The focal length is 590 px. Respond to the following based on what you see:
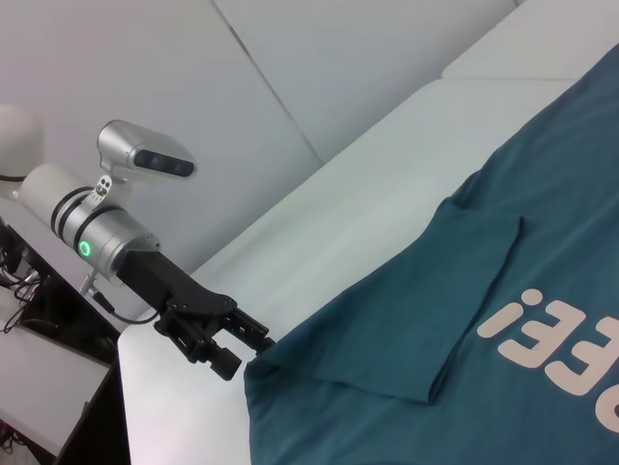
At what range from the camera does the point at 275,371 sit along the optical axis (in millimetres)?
526

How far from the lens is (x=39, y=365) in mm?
1695

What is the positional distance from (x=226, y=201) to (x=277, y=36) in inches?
9.97

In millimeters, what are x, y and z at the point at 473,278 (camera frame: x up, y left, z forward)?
(-36, -129, 464)

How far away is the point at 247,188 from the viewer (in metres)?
0.915

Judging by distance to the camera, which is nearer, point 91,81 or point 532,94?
point 532,94

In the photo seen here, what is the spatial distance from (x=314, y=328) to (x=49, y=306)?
4.361 feet

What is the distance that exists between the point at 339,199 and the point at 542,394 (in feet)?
1.428

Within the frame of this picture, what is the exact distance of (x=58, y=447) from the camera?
1.778 metres

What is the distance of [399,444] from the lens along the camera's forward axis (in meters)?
0.389

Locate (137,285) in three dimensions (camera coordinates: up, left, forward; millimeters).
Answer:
(-46, 151, 522)

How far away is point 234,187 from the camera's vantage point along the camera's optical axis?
2.978 feet

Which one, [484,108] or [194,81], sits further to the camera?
[194,81]

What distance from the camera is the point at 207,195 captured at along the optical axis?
0.896 meters

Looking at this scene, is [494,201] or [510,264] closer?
[510,264]

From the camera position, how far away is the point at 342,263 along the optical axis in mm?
625

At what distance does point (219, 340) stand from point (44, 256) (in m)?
0.311

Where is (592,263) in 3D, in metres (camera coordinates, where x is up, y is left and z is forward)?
(-0.021, -0.194, 0.408)

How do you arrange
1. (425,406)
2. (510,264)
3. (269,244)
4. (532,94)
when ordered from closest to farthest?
(425,406)
(510,264)
(532,94)
(269,244)

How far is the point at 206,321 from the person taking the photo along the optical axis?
0.503 meters

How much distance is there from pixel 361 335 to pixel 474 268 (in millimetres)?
108

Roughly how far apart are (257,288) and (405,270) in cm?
23.2

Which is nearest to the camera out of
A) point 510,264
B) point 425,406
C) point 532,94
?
point 425,406
